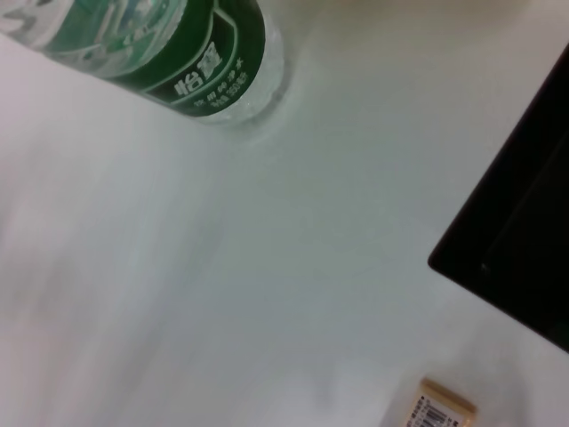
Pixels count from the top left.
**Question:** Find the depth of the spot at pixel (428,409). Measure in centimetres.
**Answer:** 20.0 cm

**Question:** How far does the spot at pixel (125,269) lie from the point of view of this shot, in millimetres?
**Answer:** 279 mm

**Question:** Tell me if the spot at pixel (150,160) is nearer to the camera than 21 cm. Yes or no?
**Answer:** No

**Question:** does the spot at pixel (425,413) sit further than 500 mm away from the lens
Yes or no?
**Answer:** No

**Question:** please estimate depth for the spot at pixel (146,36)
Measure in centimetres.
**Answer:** 17.1 cm

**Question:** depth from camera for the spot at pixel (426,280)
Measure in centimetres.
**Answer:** 21.5 cm

